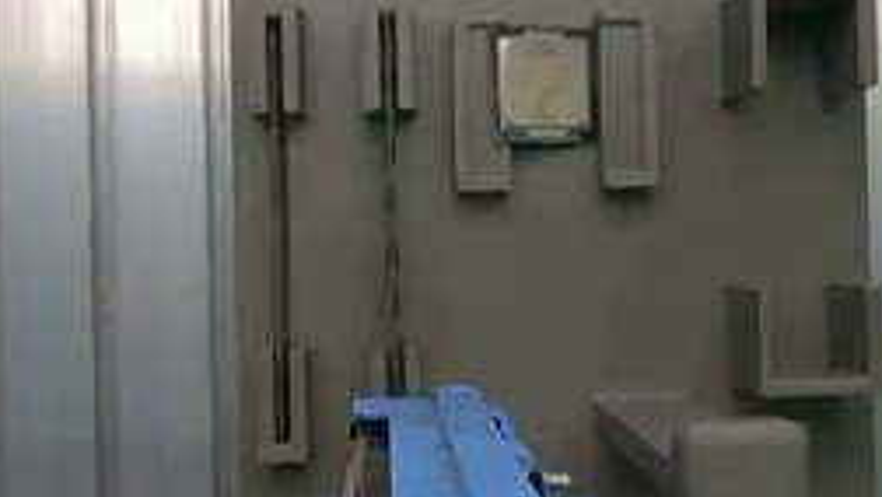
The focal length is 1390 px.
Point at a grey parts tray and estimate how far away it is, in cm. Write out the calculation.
Position in the image: (565, 187)
Edges: (241, 301), (874, 287)
Size in the image = sqrt((874 - 241)^2 + (301 - 287)^2) = 633 px
Physical size: about 20.0 cm
Distance = focal length * physical size / size in the image = 1390 * 20.0 / 633 = 43.9 cm
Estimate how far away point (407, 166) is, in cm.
45.5
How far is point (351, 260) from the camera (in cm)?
45.5
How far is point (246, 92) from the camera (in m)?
0.454
